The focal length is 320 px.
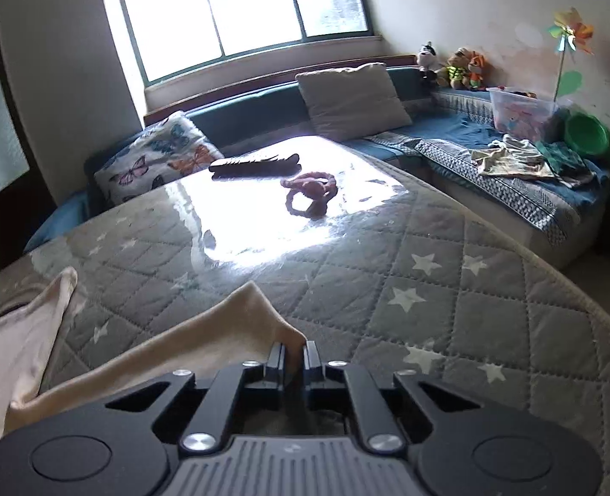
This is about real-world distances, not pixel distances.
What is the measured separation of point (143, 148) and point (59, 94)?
2.751 ft

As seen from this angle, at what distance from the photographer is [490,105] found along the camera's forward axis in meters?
1.457

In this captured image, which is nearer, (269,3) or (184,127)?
(184,127)

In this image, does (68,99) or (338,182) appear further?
(68,99)

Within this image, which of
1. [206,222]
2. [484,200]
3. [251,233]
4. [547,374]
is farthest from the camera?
[484,200]

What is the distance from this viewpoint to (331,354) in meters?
0.177

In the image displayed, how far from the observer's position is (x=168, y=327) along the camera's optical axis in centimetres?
22.1

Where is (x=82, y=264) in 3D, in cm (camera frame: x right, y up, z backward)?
(-30.8, -1.6, -36.2)

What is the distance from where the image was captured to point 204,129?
1.694m

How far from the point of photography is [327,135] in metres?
1.778

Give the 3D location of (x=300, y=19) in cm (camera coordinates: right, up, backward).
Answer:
(-1.5, 204.7, -229.0)

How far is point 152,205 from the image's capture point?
475mm

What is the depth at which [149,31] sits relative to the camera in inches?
76.68

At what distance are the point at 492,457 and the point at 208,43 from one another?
9.535ft

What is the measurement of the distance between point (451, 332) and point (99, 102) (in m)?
2.161

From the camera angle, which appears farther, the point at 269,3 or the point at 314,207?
the point at 269,3

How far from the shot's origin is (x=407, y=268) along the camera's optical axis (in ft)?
0.743

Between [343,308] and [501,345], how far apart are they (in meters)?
0.106

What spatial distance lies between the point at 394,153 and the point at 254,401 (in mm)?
1495

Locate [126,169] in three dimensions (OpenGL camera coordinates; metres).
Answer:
(-0.904, 0.421, -1.408)

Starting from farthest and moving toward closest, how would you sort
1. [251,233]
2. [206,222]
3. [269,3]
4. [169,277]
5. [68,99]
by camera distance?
[269,3] > [68,99] > [206,222] > [251,233] > [169,277]

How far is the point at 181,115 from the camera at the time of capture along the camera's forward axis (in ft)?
5.156

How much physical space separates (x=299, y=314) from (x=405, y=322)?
70 millimetres
